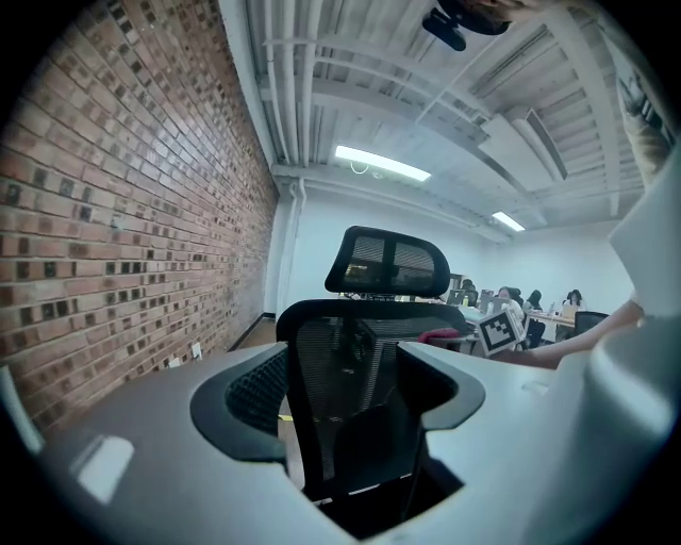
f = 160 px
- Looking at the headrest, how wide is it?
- approx. 170mm
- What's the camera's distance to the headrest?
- approx. 398mm
